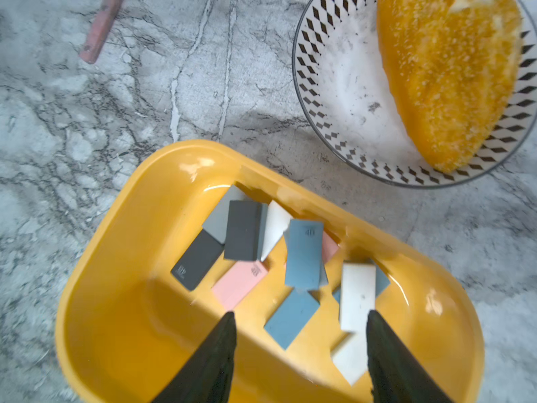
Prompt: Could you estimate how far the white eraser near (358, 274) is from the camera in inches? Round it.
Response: 7 inches

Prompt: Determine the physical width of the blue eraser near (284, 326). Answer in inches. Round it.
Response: 1 inch

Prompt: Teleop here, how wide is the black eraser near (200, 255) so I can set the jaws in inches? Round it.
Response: 1 inch

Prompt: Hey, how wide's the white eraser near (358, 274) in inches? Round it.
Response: 1 inch

